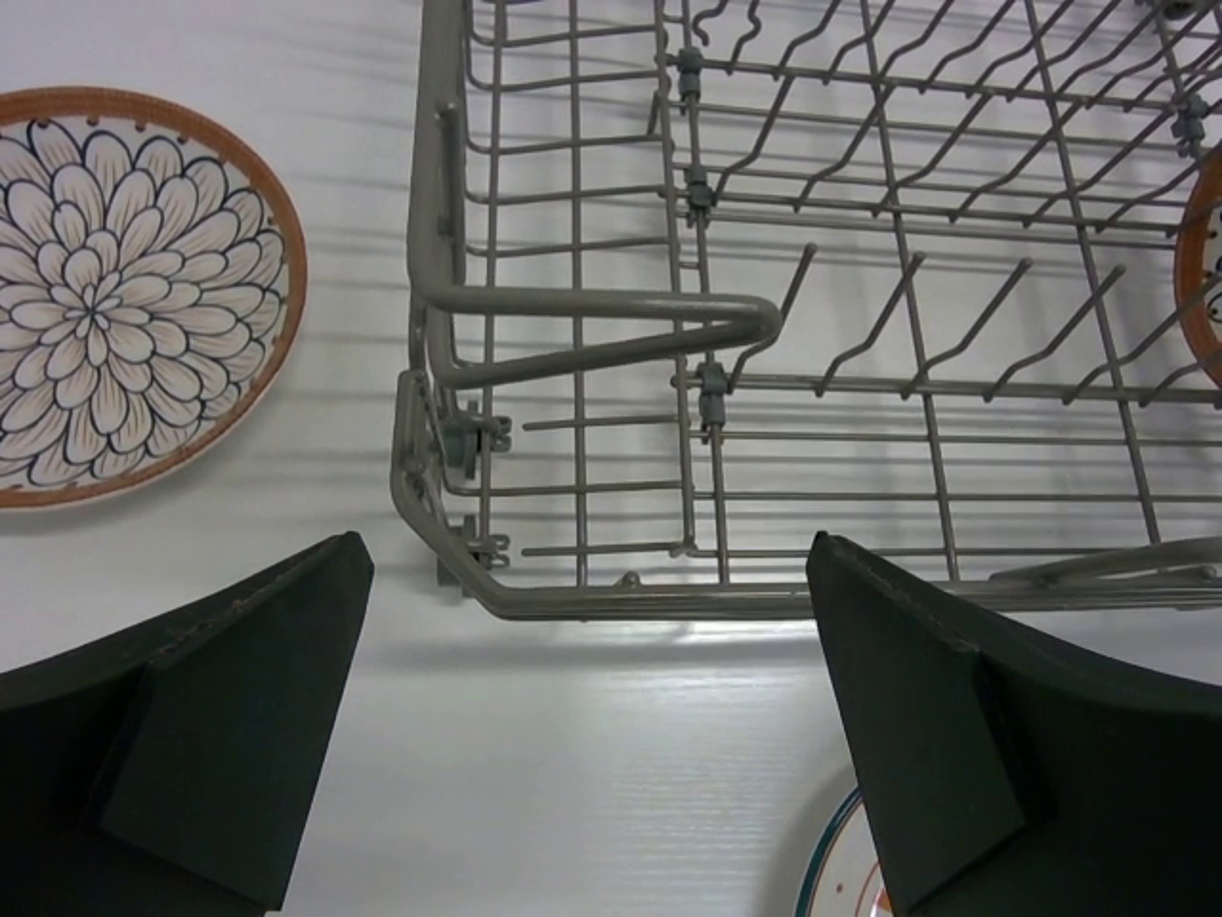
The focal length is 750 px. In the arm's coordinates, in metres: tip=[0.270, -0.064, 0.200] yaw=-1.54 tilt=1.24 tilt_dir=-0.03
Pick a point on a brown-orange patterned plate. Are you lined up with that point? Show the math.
Brown-orange patterned plate: at (1194, 276)
Going straight down, the gripper lands at: (559, 603)
Gap right in the picture ~ 0.348 m
Gap up in the picture ~ 0.195 m
Picture right, in the arm's axes = (cos(yaw), sin(yaw)) = (cos(-1.54), sin(-1.54)) = (0.031, -1.000)
Picture up, in the arm's axes = (-sin(yaw), cos(yaw)) = (1.000, 0.031)
Move = gap right * picture right + gap up * picture up = 0.348 * (0.031, -1.000) + 0.195 * (1.000, 0.031) = (0.206, -0.342) m
New position = tip + move = (0.270, -0.064) + (0.206, -0.342) = (0.476, -0.406) m
Length of the move = sqrt(0.206**2 + (-0.342)**2) = 0.399 m
Lined up (within 0.02 m)? 0.399 >= 0.02, so no
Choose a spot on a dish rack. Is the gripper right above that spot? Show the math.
Dish rack: at (774, 272)
Going straight down, the gripper lands at: (559, 603)
Gap right in the picture ~ 0.122 m
Gap up in the picture ~ 0.199 m
Picture right, in the arm's axes = (cos(yaw), sin(yaw)) = (cos(-1.54), sin(-1.54)) = (0.031, -1.000)
Picture up, in the arm's axes = (-sin(yaw), cos(yaw)) = (1.000, 0.031)
Move = gap right * picture right + gap up * picture up = 0.122 * (0.031, -1.000) + 0.199 * (1.000, 0.031) = (0.203, -0.116) m
New position = tip + move = (0.270, -0.064) + (0.203, -0.116) = (0.473, -0.180) m
Length of the move = sqrt(0.203**2 + (-0.116)**2) = 0.234 m
Lined up (within 0.02 m)? 0.234 >= 0.02, so no
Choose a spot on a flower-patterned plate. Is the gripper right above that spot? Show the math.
Flower-patterned plate: at (155, 247)
Going straight down, the gripper lands at: (559, 603)
Gap right in the picture ~ -0.189 m
Gap up in the picture ~ 0.192 m
Picture right, in the arm's axes = (cos(yaw), sin(yaw)) = (cos(-1.54), sin(-1.54)) = (0.031, -1.000)
Picture up, in the arm's axes = (-sin(yaw), cos(yaw)) = (1.000, 0.031)
Move = gap right * picture right + gap up * picture up = -0.189 * (0.031, -1.000) + 0.192 * (1.000, 0.031) = (0.186, 0.195) m
New position = tip + move = (0.270, -0.064) + (0.186, 0.195) = (0.456, 0.131) m
Length of the move = sqrt(0.186**2 + 0.195**2) = 0.269 m
Lined up (within 0.02 m)? 0.269 >= 0.02, so no
